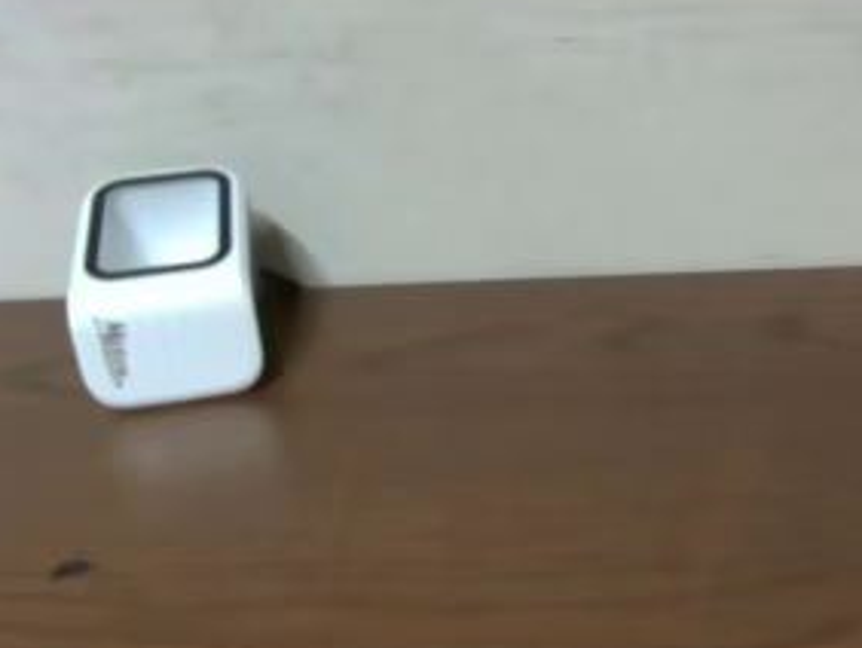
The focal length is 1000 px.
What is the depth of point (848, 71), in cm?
53.7
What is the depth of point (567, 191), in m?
0.58
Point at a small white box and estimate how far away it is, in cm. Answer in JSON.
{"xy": [160, 279], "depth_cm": 47.1}
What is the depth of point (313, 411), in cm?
48.9
